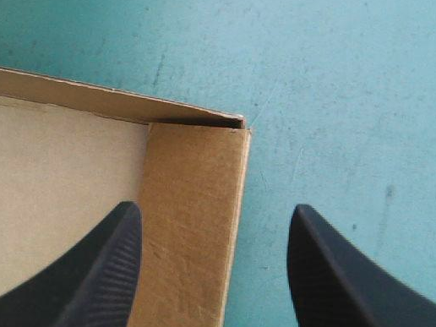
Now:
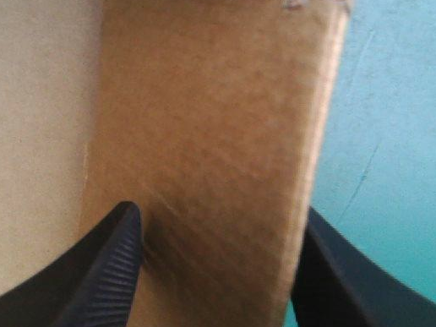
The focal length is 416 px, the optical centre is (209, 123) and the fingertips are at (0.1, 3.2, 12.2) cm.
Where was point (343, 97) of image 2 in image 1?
[288, 187]
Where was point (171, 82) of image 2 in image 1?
[185, 166]
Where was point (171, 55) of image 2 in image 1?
[185, 154]
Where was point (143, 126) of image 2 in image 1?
[169, 190]
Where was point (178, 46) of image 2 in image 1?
[189, 149]
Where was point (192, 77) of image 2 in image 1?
[195, 162]
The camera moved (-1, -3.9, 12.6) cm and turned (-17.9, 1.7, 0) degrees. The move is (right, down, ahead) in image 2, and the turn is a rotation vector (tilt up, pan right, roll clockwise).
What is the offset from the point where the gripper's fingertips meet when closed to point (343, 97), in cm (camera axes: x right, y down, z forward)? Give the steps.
Match in image 1: (288, 187)
Lens distortion: small
Corrected for the turn = (288, 187) rotated by (17.9, -1.7, 0) degrees = (275, 56)
Parallax in x = 275 - 343 = -68 px
Pixels from centre = 275 - 209 = 66 px
Depth = (focal length · move right - pixels from centre · move ahead) / parallax = (416 · (-1) - 66 · 12.6) / (-68) = (-416 - 831.6) / (-68) = -1247.6 / (-68) = 18.3 cm
Right of the camera = (x - centre x) · depth / focal length = (343 - 209) · 18.3 / 416 = 5.9 cm
Down from the camera = (y - centre y) · depth / focal length = (97 - 123) · 18.3 / 416 = -1.1 cm
From the fingertips = (right, down, depth) - fingertips = (5.9, -1.1, 18.3) - (0.1, 3.2, 12.2) = (5.8, -4.3, 6.1) cm
Between the fingers? no
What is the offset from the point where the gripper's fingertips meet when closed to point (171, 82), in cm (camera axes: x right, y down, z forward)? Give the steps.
Match in image 1: (185, 166)
Lens distortion: small
Corrected for the turn = (185, 166) rotated by (17.9, -1.7, 0) degrees = (172, 35)
Parallax in y = 35 - 82 = -47 px
Pixels from centre = 35 - 123 = -88 px
Depth = (focal length · move down - pixels from centre · move ahead) / parallax = (416 · (-3.9) - (-88) · 12.6) / (-47) = (-1622.4 - (-1108.8)) / (-47) = -513.6 / (-47) = 10.9 cm
Right of the camera = (x - centre x) · depth / focal length = (171 - 209) · 10.9 / 416 = -1.0 cm
Down from the camera = (y - centre y) · depth / focal length = (82 - 123) · 10.9 / 416 = -1.1 cm
From the fingertips = (right, down, depth) - fingertips = (-1.0, -1.1, 10.9) - (0.1, 3.2, 12.2) = (-1.1, -4.3, -1.3) cm
Between the fingers? no
